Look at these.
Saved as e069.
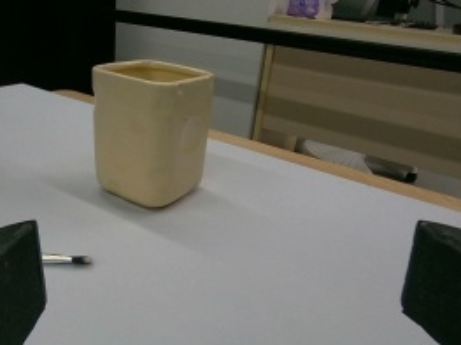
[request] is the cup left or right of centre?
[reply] Left.
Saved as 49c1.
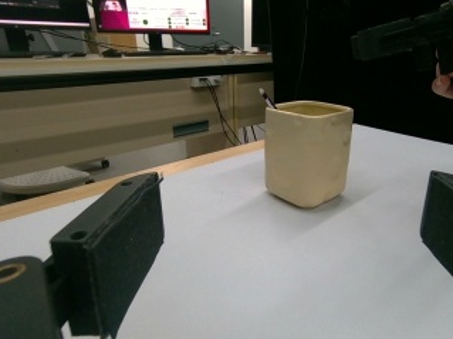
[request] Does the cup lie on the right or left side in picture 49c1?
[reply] Right.
